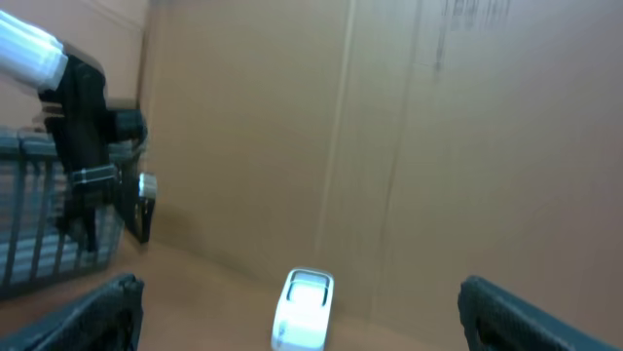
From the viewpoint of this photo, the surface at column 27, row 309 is 55.6 cm away.
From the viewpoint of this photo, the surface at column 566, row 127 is 50.6 cm away.
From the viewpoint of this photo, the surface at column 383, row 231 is 63.6 cm away.
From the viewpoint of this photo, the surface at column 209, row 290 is 75.0 cm away.
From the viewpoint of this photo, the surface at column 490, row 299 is 8.0 cm away.
